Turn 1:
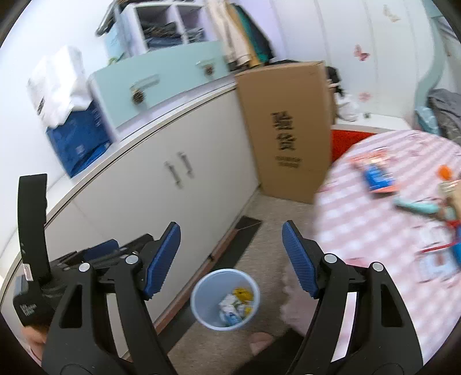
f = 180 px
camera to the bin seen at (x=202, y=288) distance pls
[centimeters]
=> 58.1 cm
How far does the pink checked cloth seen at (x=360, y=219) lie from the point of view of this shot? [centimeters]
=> 15.7 cm
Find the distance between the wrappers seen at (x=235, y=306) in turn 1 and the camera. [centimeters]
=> 64.4 cm
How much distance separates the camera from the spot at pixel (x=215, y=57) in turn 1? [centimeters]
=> 81.9 cm
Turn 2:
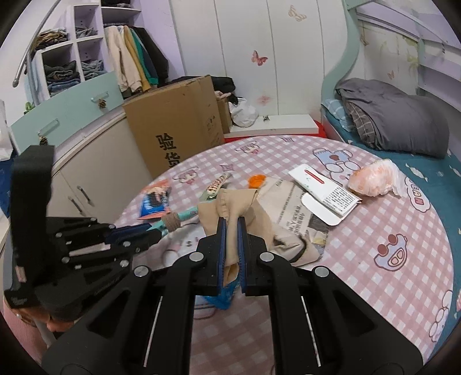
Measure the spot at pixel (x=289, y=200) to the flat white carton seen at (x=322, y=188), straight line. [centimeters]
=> 4.9 cm
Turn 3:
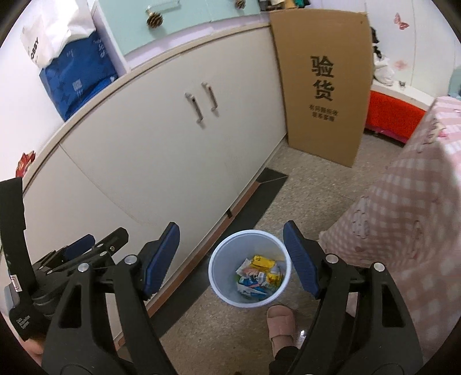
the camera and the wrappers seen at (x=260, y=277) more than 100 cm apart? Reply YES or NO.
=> NO
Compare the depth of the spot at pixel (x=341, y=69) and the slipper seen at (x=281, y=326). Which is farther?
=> The spot at pixel (x=341, y=69)
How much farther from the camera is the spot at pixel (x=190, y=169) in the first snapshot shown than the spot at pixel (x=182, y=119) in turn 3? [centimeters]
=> 24.1 cm
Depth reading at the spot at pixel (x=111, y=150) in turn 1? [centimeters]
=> 49.5 cm
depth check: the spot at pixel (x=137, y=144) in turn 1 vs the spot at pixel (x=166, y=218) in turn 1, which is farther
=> The spot at pixel (x=166, y=218) in turn 1
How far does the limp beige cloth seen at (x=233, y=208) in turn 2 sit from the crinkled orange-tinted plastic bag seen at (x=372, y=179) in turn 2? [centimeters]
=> 19.7 cm
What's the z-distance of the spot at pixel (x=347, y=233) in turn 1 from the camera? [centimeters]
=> 15.2 cm
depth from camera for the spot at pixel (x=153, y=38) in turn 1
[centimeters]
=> 52.9 cm
